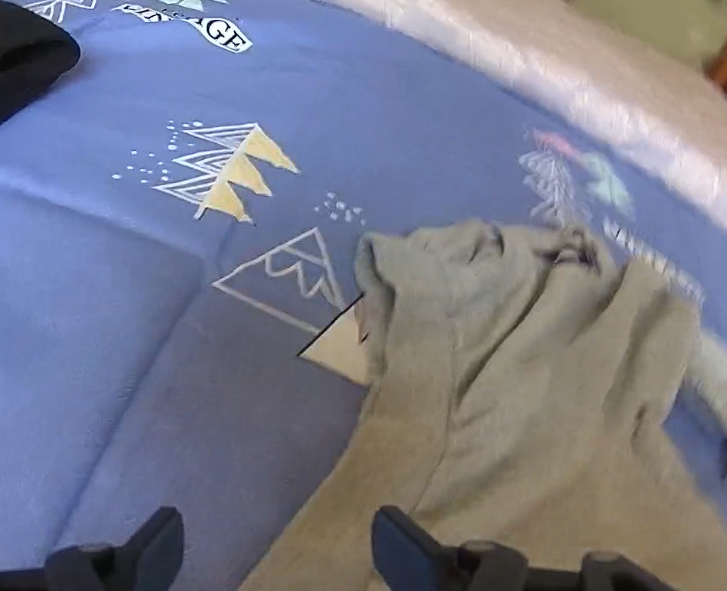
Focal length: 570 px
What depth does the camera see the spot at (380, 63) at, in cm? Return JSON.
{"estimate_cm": 66.1}

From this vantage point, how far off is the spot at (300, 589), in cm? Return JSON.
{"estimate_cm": 19.9}

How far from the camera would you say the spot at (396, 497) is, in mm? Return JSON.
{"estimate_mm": 243}

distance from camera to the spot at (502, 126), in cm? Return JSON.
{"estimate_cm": 68.0}

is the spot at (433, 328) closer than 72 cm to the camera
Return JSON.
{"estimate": true}

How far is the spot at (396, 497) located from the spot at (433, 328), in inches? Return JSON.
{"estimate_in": 4.3}

